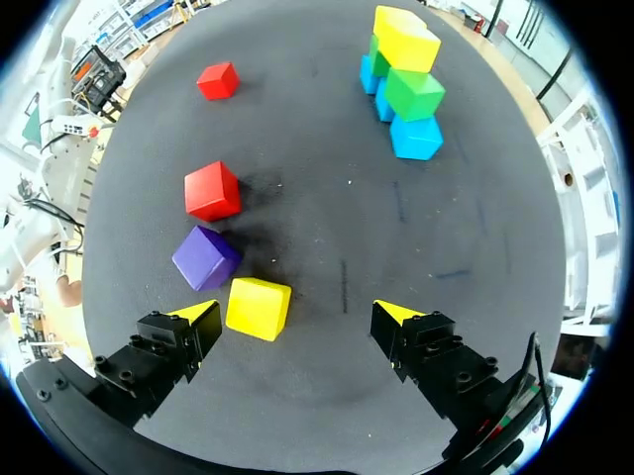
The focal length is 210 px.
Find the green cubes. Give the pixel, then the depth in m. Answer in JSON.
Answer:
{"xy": [415, 92], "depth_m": 0.092}

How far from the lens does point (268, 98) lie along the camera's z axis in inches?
6.67

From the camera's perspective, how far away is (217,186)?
12.2 centimetres

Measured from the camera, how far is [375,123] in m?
0.151

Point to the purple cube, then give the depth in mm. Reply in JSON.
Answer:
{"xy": [205, 258], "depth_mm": 113}

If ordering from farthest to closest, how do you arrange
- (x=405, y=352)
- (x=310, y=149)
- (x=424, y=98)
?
(x=310, y=149)
(x=424, y=98)
(x=405, y=352)

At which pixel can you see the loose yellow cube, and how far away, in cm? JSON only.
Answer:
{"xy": [259, 308], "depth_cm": 10.3}

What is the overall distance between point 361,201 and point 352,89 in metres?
0.116

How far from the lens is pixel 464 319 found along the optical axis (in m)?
0.113

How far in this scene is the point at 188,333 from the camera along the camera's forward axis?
66 mm

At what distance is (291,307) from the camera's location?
131mm

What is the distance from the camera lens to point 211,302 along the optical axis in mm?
100

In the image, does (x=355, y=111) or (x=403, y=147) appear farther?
(x=355, y=111)

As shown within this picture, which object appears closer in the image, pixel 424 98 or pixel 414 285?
pixel 424 98

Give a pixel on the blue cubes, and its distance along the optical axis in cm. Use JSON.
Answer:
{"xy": [416, 136], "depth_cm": 11.8}

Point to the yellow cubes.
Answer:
(406,39)

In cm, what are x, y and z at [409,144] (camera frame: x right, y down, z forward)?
(7.5, -6.1, 12.7)

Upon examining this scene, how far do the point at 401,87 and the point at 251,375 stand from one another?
0.225 m

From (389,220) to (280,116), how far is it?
0.125m

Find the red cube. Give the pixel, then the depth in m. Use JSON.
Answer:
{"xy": [213, 189], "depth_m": 0.122}

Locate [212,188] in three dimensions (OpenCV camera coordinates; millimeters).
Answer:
(-58, -27, 122)

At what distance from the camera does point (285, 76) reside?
175 millimetres

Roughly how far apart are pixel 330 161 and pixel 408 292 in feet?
0.355
